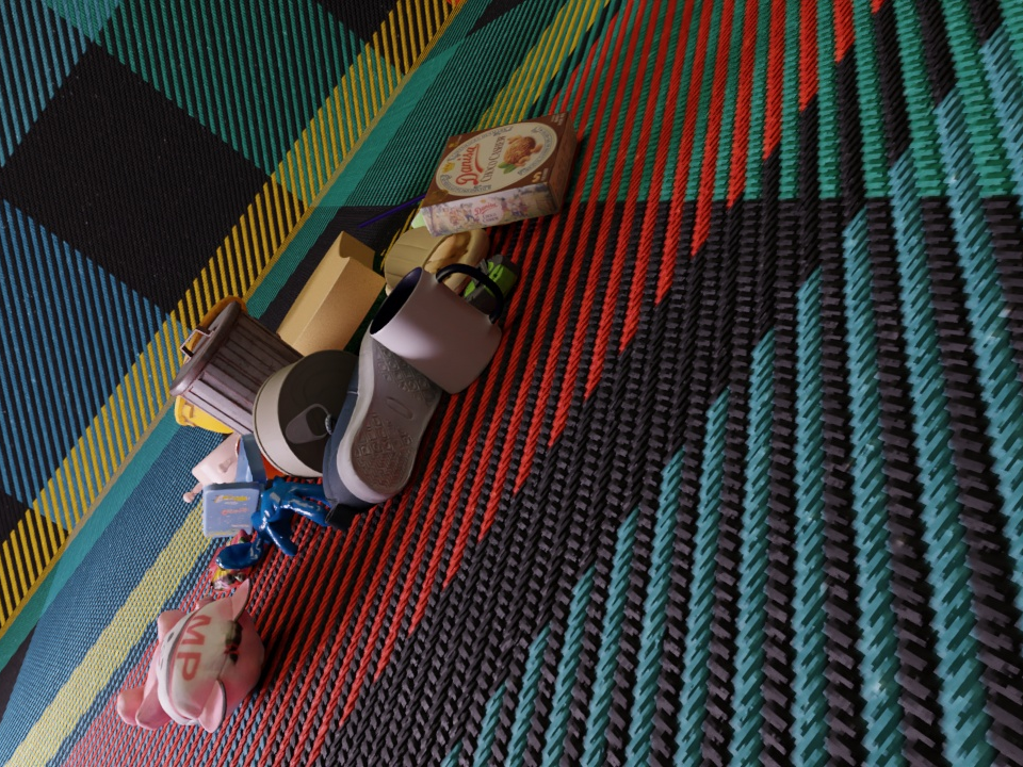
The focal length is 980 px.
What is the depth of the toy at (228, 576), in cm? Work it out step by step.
Opposite edges: (236, 533), (228, 592)
True size across the view ~ 6.9 cm
Size in pixels = sqrt((236 - 228)**2 + (592 - 533)**2) = 60 px
Depth = focal length * true size / size in pixels = 980 * 6.9 / 60 = 112.7 cm
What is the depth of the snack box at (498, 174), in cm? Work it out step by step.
Opposite edges: (427, 191), (573, 160)
True size across the view ~ 16.1 cm
Size in pixels = sqrt((573 - 427)**2 + (191 - 160)**2) = 149 px
Depth = focal length * true size / size in pixels = 980 * 16.1 / 149 = 105.9 cm
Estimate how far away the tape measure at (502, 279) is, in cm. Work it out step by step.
Opposite edges: (507, 257), (478, 309)
True size across the view ~ 5.9 cm
Size in pixels = sqrt((507 - 478)**2 + (309 - 257)**2) = 60 px
Depth = focal length * true size / size in pixels = 980 * 5.9 / 60 = 96.4 cm
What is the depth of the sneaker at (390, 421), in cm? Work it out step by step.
Opposite edges: (394, 352), (340, 508)
True size across the view ~ 15.8 cm
Size in pixels = sqrt((394 - 340)**2 + (508 - 352)**2) = 165 px
Depth = focal length * true size / size in pixels = 980 * 15.8 / 165 = 93.8 cm
